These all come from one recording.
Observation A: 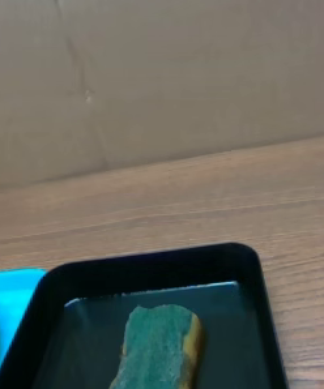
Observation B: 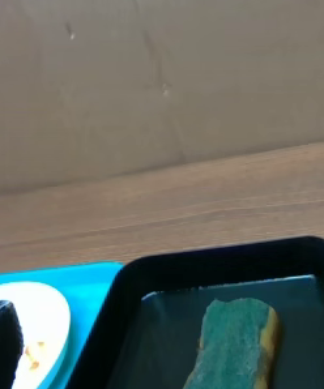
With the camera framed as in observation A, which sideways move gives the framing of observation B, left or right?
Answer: left
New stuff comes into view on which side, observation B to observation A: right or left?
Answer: right
